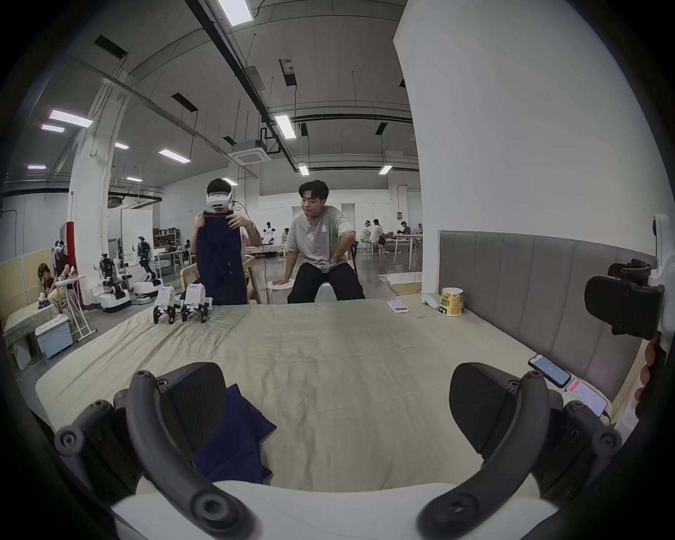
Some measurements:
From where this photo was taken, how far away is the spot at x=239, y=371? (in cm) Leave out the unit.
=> 49.2
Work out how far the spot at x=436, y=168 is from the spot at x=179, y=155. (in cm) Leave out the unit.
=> 618.3
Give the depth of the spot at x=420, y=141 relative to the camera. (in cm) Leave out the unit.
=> 131.2
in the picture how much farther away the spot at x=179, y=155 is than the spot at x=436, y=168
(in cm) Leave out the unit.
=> 258.1
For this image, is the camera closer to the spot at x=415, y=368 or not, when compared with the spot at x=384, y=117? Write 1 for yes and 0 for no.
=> 1
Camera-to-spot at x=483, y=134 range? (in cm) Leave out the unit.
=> 63.4
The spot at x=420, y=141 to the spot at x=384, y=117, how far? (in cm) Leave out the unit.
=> 375.3
